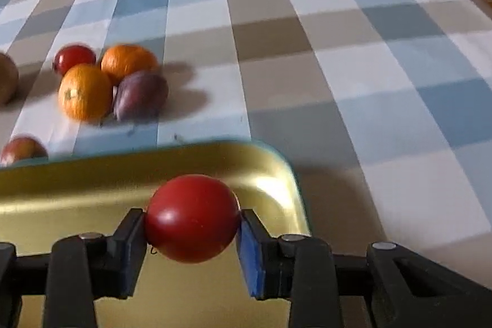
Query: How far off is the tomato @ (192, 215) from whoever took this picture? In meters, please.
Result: ~0.125 meters
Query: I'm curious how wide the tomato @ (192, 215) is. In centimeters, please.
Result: ~3.0 centimeters
